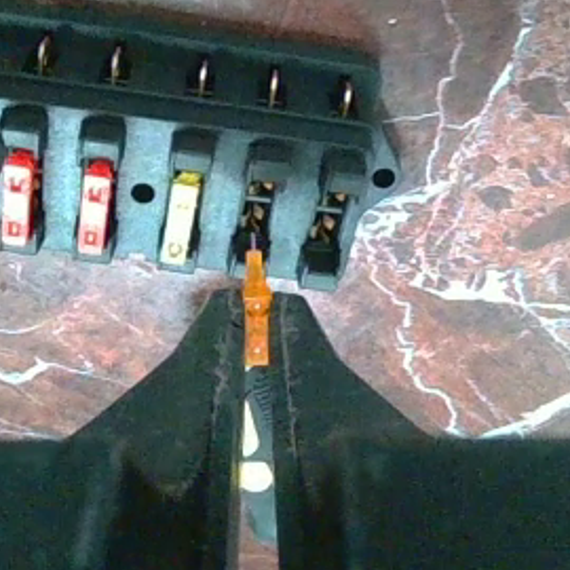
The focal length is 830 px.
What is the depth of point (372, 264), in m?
0.212
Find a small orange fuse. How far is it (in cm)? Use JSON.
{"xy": [254, 277], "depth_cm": 14.5}
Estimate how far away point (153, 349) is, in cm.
22.6
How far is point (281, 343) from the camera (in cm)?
11.3
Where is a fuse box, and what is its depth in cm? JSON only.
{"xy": [184, 144], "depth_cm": 15.8}
